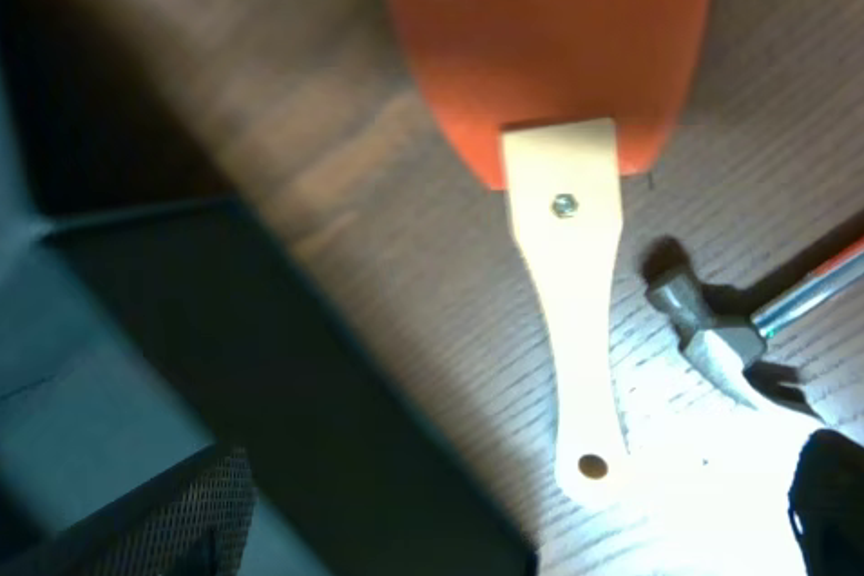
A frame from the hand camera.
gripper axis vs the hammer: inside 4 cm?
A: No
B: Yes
A
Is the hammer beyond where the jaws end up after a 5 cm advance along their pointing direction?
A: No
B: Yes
B
